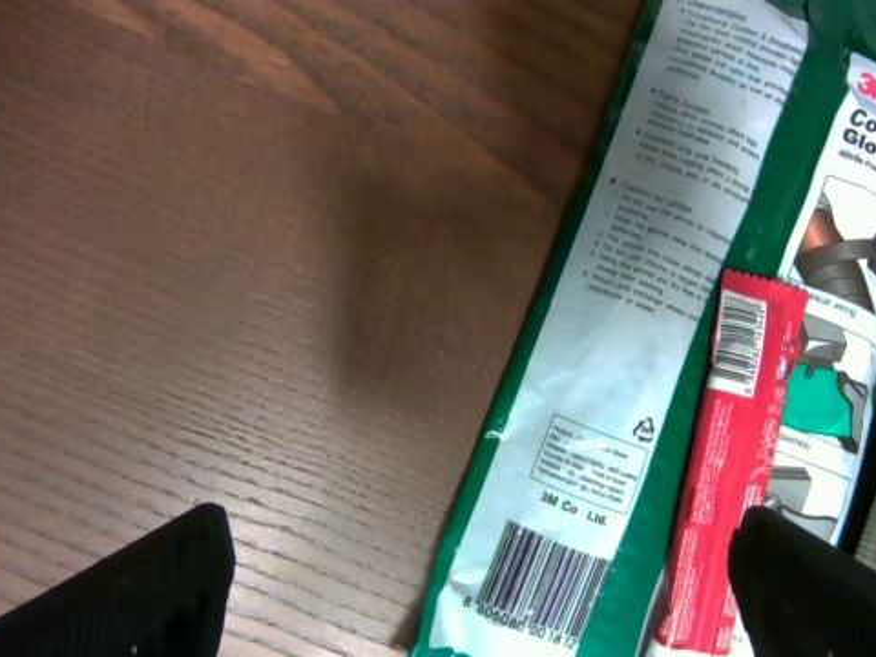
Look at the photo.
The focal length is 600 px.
1. In a photo editor, should I drag the green pack at (794, 130) left or right to bring it horizontally closer to the black printed barcode at (542, 581)?
(A) right
(B) left
B
2. If the photo were rotated a quarter turn counterclockwise, would the red snack bag at (761, 303) end up nearer the bottom or top?
(A) top
(B) bottom
A
3. Gripper's trailing side when heading for the green pack at (794, 130), camera view: left or right?
(A) left
(B) right
A
